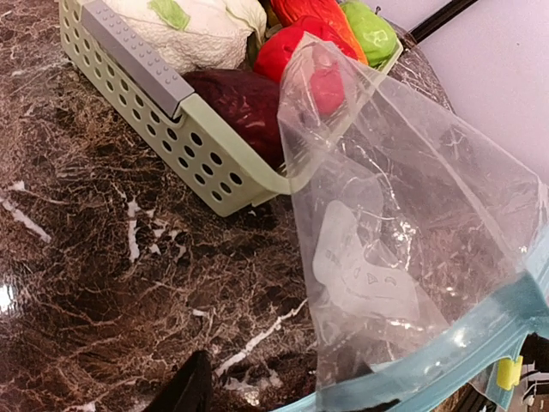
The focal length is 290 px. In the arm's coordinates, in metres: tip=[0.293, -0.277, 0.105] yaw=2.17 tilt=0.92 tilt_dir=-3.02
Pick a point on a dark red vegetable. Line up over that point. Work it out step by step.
Dark red vegetable: at (243, 98)
Going straight down, the gripper lands at: (197, 341)
Gap right in the picture ≈ -0.005 m, ignoring height (the point only appears right of the landing spot because of the viewpoint)
Gap up in the picture ≈ 0.126 m
Picture right, in the arm's axes = (cos(yaw), sin(yaw)) = (cos(2.17), sin(2.17)) = (-0.564, 0.826)
Picture up, in the arm's axes = (-sin(yaw), cos(yaw)) = (-0.826, -0.564)
Move = gap right × picture right + gap up × picture up = -0.005 × (-0.564, 0.826) + 0.126 × (-0.826, -0.564) = (-0.101, -0.075) m
Target = tip + move = (0.293, -0.277) + (-0.101, -0.075) = (0.192, -0.352) m
Length of the move = √((-0.101)² + (-0.075)²) = 0.126 m
Lined up to begin with (within 0.02 m)? 0.126 ≥ 0.02, so no
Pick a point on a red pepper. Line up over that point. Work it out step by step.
Red pepper: at (275, 53)
Going straight down, the gripper lands at: (197, 341)
Gap right in the picture ≈ 0.015 m
Gap up in the picture ≈ 0.170 m
Picture right, in the arm's axes = (cos(yaw), sin(yaw)) = (cos(2.17), sin(2.17)) = (-0.564, 0.826)
Picture up, in the arm's axes = (-sin(yaw), cos(yaw)) = (-0.826, -0.564)
Move = gap right × picture right + gap up × picture up = 0.015 × (-0.564, 0.826) + 0.170 × (-0.826, -0.564) = (-0.149, -0.083) m
Target = tip + move = (0.293, -0.277) + (-0.149, -0.083) = (0.144, -0.360) m
Length of the move = √((-0.149)² + (-0.083)²) = 0.171 m
Lined up to begin with (within 0.02 m)? 0.171 ≥ 0.02, so no
